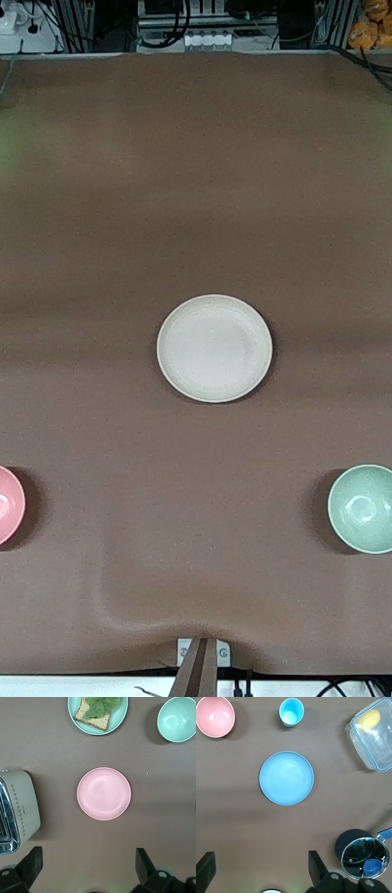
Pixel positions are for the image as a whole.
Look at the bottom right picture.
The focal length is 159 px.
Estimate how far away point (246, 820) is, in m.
0.648
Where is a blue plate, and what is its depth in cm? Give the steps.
Location: (286, 777)
Opposite edges: (259, 778), (313, 778)
Apparent size = 313 − 259 = 54 px
True size ≈ 20.5 cm
Depth = focal length × true size ÷ apparent size = 159 × 20.5 ÷ 54 = 60.4 cm
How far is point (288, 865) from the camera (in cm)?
67.8
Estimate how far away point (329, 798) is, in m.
0.615
